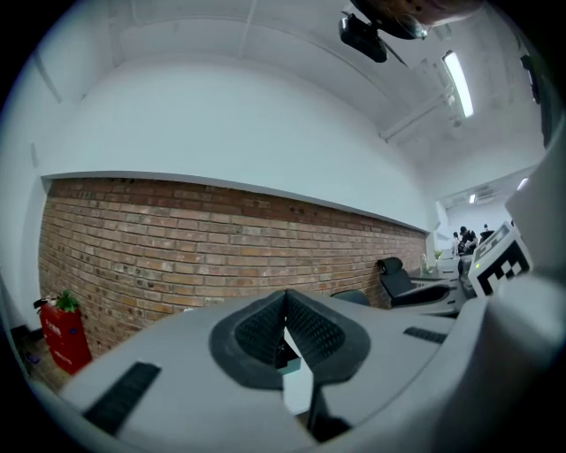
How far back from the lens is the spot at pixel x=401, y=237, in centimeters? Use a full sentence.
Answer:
The spot at pixel x=401, y=237 appears at a camera distance of 148.9 cm.
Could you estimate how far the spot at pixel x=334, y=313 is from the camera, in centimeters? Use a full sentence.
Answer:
The depth of the spot at pixel x=334, y=313 is 6.8 cm.
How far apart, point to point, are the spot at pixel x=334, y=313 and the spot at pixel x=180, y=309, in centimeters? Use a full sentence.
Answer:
The spot at pixel x=334, y=313 and the spot at pixel x=180, y=309 are 83.5 cm apart.
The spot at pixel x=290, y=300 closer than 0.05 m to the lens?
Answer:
No.
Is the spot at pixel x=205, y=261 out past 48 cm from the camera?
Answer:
Yes.
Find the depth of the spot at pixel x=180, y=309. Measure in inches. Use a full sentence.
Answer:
From the lens, the spot at pixel x=180, y=309 is about 21.0 in away.
